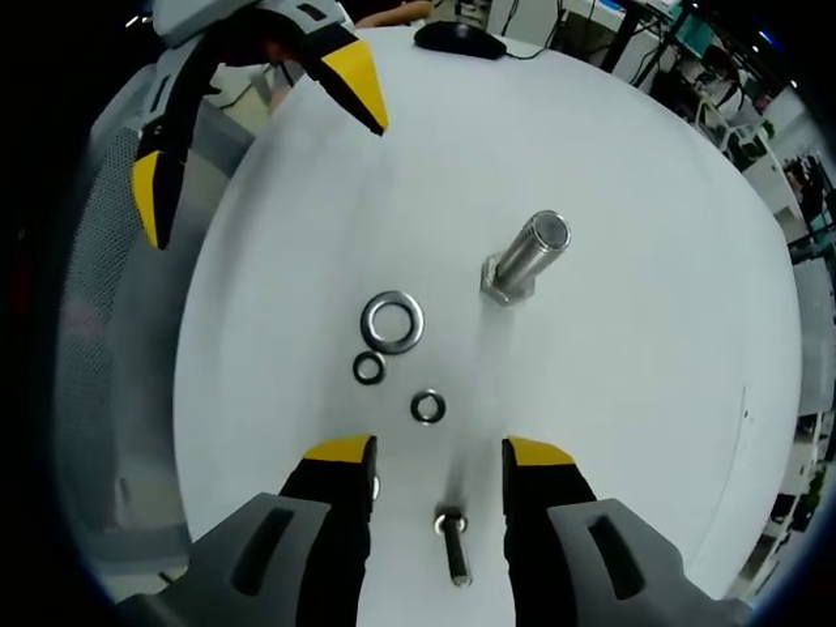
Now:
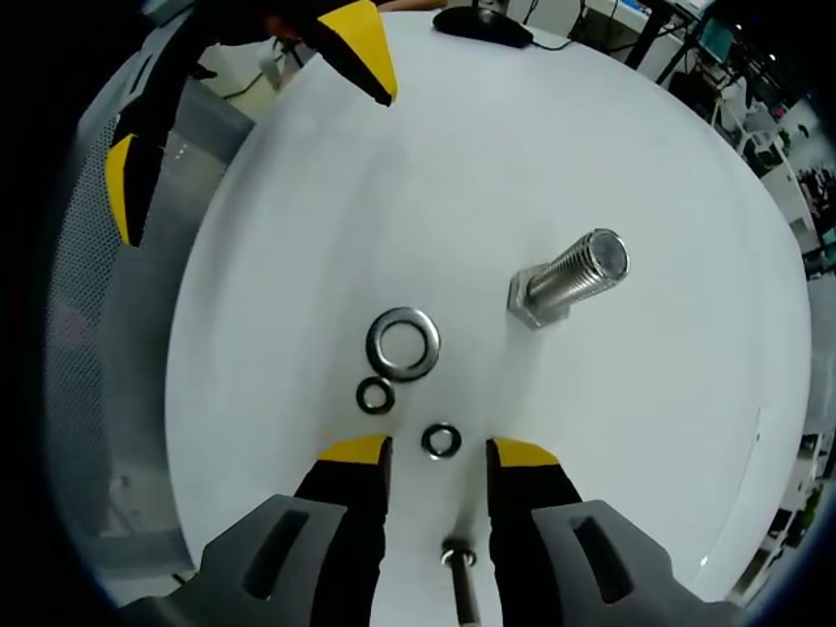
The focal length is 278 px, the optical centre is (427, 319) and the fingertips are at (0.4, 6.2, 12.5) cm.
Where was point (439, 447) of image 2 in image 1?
[426, 413]
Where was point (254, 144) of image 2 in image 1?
[255, 158]
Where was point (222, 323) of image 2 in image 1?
[232, 315]
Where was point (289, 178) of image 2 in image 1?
[290, 188]
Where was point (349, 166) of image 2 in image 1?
[344, 177]
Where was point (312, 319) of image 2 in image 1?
[314, 305]
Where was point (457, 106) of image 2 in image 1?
[439, 119]
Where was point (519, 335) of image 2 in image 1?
[491, 310]
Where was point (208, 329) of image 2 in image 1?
[217, 323]
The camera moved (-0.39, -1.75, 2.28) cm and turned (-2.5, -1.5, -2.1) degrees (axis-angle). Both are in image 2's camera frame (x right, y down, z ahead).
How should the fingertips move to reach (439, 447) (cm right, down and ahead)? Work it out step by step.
Match in image 1: (426, 413)
Lens distortion: too large to triangulate
Depth ≈ 12.5 cm
Right of the camera ≈ 0.6 cm
Down from the camera ≈ 6.2 cm
From the fingertips = (right, down, depth) - fingertips = (0.6, 6.2, 12.5) - (0.4, 6.2, 12.5) = (0.2, 0.0, 0.0) cm
Would closing now pinch that exact spot? yes
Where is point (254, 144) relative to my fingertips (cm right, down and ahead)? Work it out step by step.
Match in image 1: (255, 158)
Lens distortion: too large to triangulate
Depth ≈ 15.6 cm
Right of the camera ≈ -13.9 cm
Down from the camera ≈ -14.0 cm
From the fingertips = (right, down, depth) - fingertips = (-13.9, -14.0, 15.6) - (0.4, 6.2, 12.5) = (-14.3, -20.2, 3.1) cm
Would closing now pinch that exact spot? no
